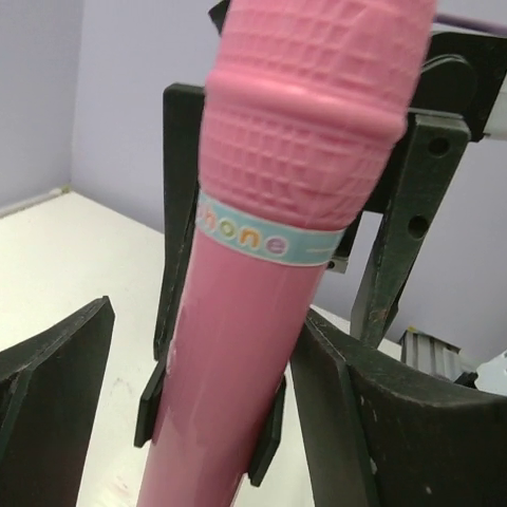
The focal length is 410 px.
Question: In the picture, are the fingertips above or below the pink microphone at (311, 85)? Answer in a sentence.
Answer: The fingertips appear below the pink microphone at (311, 85) in the picture.

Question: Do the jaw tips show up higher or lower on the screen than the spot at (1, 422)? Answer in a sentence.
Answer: In the picture, the jaw tips appear higher than the spot at (1, 422).

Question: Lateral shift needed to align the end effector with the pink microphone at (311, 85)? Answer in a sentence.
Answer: The left/right displacement of the pink microphone at (311, 85) relative to the tool tip is 2.4 cm right.

